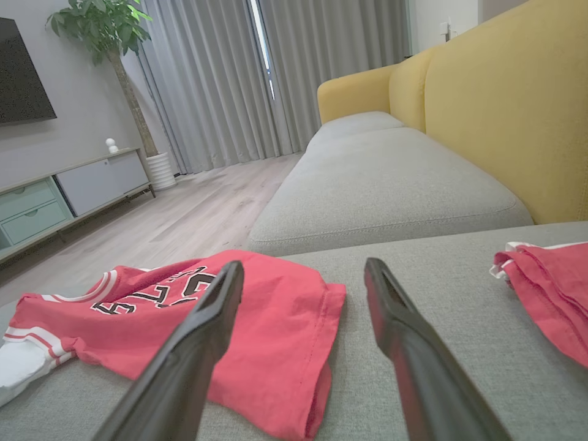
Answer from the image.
The nearer to the camera, of the yellow backrest located at 550,111 and the point at 206,183, is the yellow backrest located at 550,111.
Measured from the camera, the point at 469,144 is 0.86m away.
Relative to the camera, the point at 451,194 sits at a depth of 0.58m.
